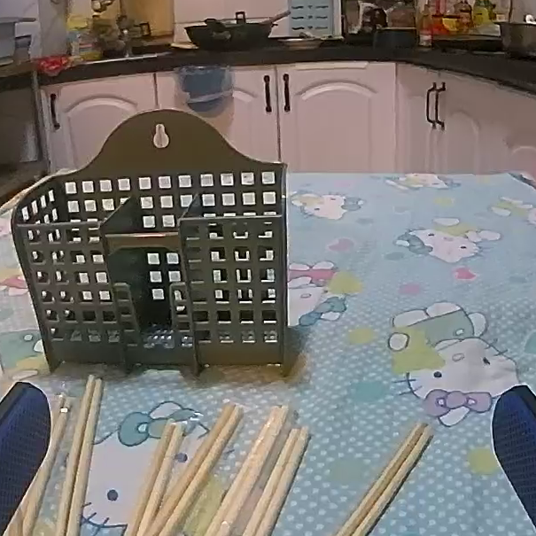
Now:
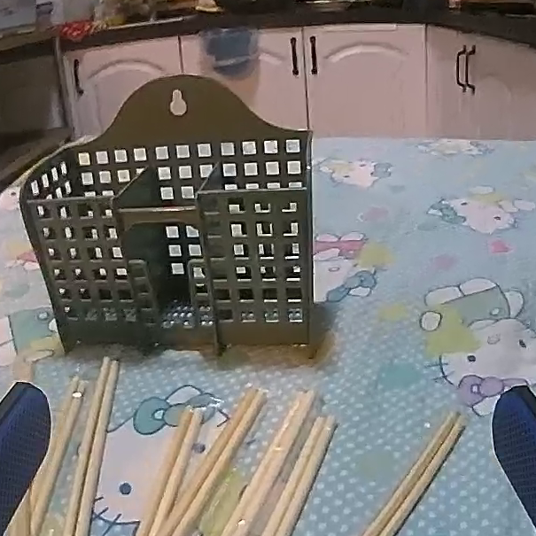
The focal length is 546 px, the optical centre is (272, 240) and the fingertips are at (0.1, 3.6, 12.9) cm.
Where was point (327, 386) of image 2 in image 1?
[300, 401]
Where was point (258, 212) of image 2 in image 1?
[236, 239]
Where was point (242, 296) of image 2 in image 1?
[220, 317]
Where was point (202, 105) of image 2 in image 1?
[183, 138]
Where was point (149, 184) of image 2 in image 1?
[132, 213]
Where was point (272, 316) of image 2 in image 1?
[248, 337]
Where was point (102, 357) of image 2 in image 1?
[86, 375]
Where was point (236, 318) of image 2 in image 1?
[213, 339]
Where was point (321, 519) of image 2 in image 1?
[298, 520]
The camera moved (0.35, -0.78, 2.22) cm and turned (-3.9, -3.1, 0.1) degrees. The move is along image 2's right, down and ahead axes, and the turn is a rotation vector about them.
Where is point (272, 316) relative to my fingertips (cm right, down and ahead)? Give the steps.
In image 1: (248, 337)
Lens distortion: small
With the camera's turn undone = (248, 337) rotated by (3.9, 3.1, -0.1) degrees = (278, 299)
Parallax in y = 299 - 316 = -17 px
Pixels from centre = 299 - 240 = 59 px
Depth = (focal length × move down - pixels from centre × move ahead) / parallax = (546 × (-0.78) - 59 × 2.22) / (-17) = (-425.88 - 130.98) / (-17) = -556.86 / (-17) = 32.8 cm
Right of the camera = (x - centre x) × depth / focal length = (272 - 272) × 32.8 / 546 = 0.0 cm
Down from the camera = (y - centre y) × depth / focal length = (316 - 240) × 32.8 / 546 = 4.6 cm
From the fingertips = (right, down, depth) - fingertips = (0.0, 4.6, 32.8) - (0.1, 3.6, 12.9) = (-0.1, 1.0, 19.9) cm
Would closing now pinch that exact spot? no
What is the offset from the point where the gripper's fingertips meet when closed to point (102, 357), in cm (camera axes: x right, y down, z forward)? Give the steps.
In image 1: (86, 375)
Lens distortion: too large to triangulate
Estimated depth ≈ 33.8 cm
Right of the camera ≈ -11.1 cm
Down from the camera ≈ 7.6 cm
From the fingertips = (right, down, depth) - fingertips = (-11.1, 7.6, 33.8) - (0.1, 3.6, 12.9) = (-11.2, 4.0, 20.9) cm
Would closing now pinch that exact spot? no
